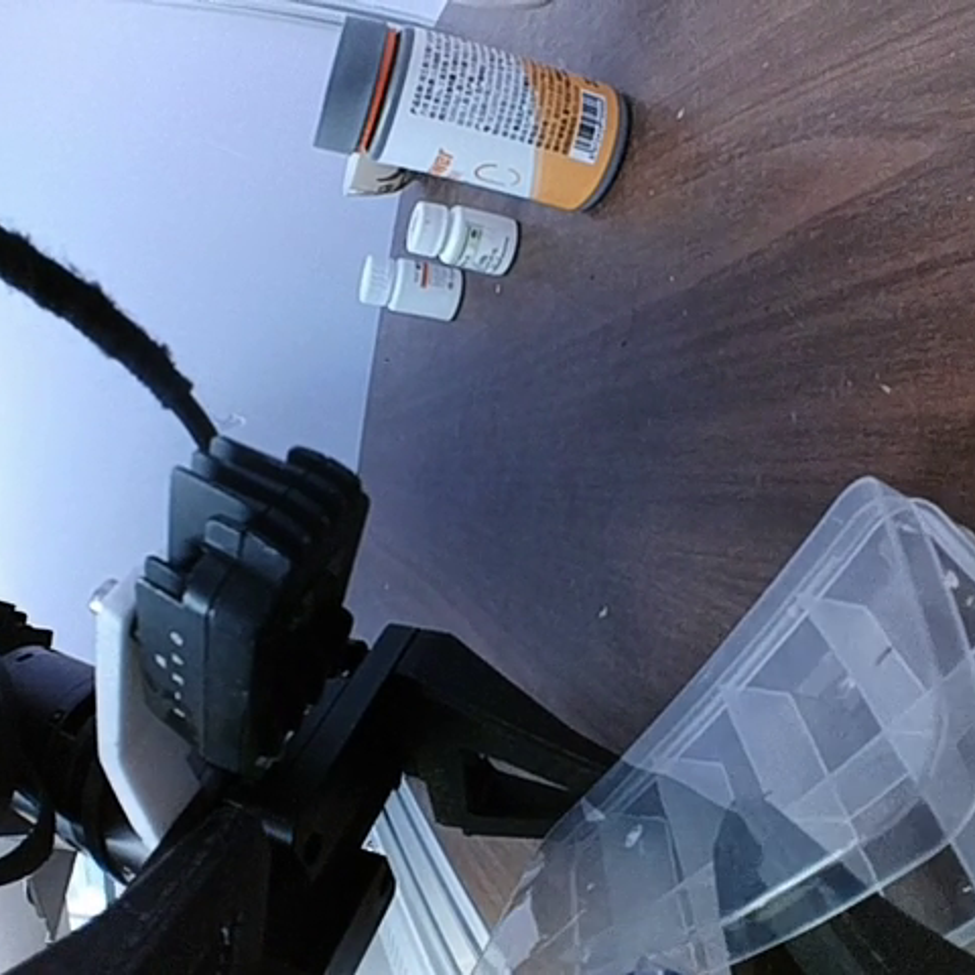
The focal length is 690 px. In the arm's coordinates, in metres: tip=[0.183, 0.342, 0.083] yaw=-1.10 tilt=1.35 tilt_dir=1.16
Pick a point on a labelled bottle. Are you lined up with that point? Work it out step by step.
Labelled bottle: at (466, 238)
Spot straight below the gripper: (834, 806)
Error right in the image ≈ -0.124 m
Error up in the image ≈ 0.250 m
Image right, in the arm's axes = (cos(yaw), sin(yaw)) = (cos(-1.10), sin(-1.10)) = (0.454, -0.891)
Image up, in the arm's axes = (-sin(yaw), cos(yaw)) = (0.891, 0.454)
Move = error right * image right + error up * image up = -0.124 * (0.454, -0.891) + 0.250 * (0.891, 0.454) = (0.166, 0.224) m
Goal = tip + move = (0.183, 0.342) + (0.166, 0.224) = (0.349, 0.566) m
Distance to move = sqrt(0.166^2 + 0.224^2) = 0.279 m
Lined up (within 0.02 m)? 0.279 >= 0.02, so no
